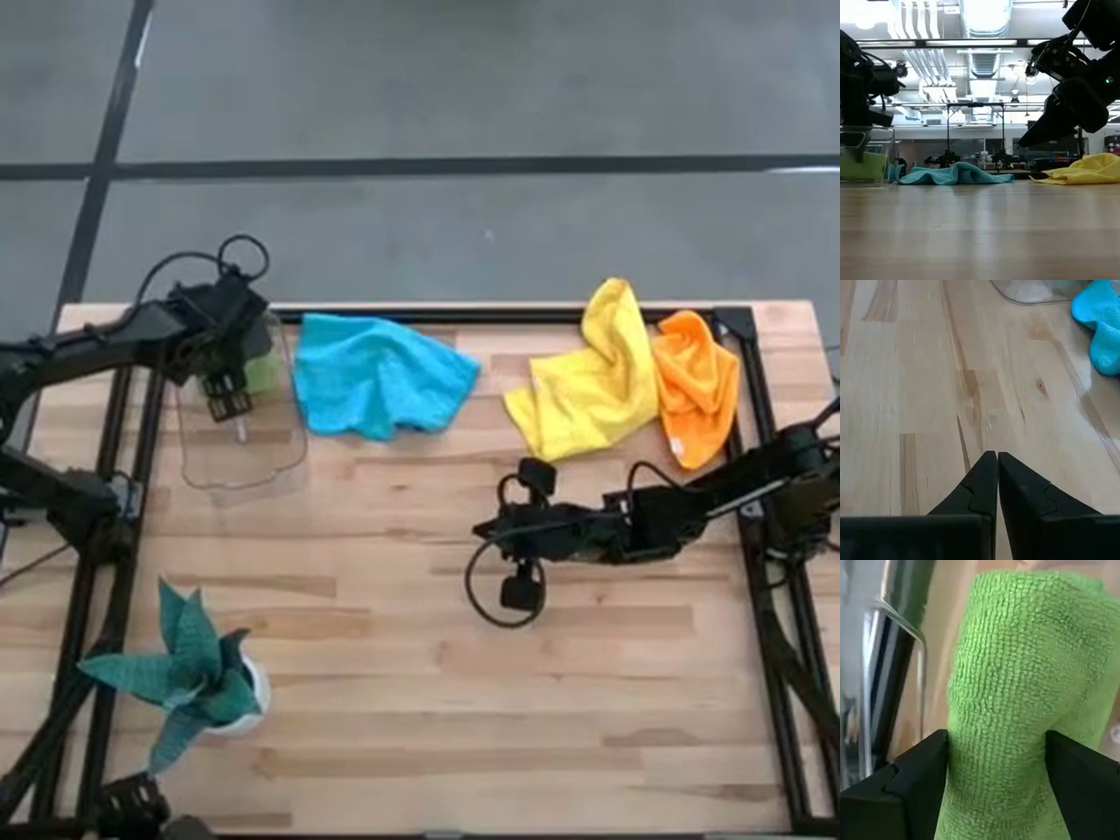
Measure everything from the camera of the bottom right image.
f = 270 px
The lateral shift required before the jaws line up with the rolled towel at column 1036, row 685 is 12 mm to the right.
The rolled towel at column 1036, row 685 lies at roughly 90 mm from the camera.
